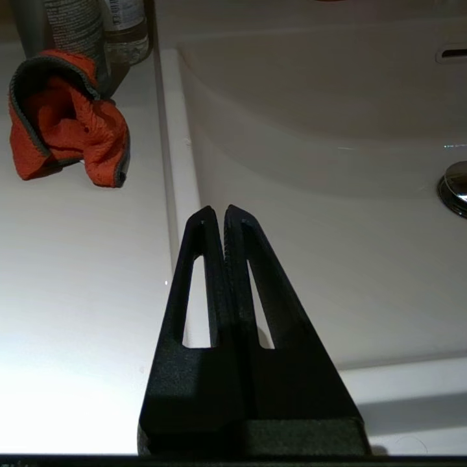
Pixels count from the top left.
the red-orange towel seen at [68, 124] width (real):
97 mm
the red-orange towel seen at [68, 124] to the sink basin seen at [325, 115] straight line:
269 mm
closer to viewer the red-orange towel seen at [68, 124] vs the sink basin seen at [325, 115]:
the red-orange towel
